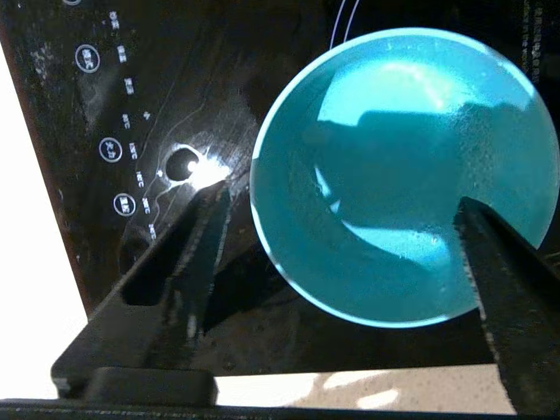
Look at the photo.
the spot at column 338, row 357 depth estimate:
226 mm
lens-to-light blue bowl @ column 399, row 116 distance:
172 mm
3D distance between the spot at column 65, row 329 and the black cooktop @ column 165, row 88:
172 mm
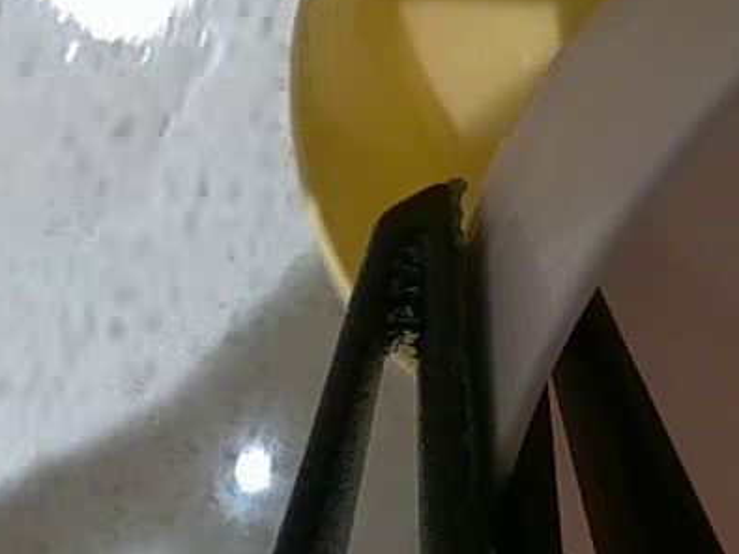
the spot at column 262, row 27 depth estimate:
194 mm
lens-to-spot at column 116, row 17 distance:
193 mm
3D distance between the spot at column 100, row 386 and the spot at column 139, row 137:
52 mm
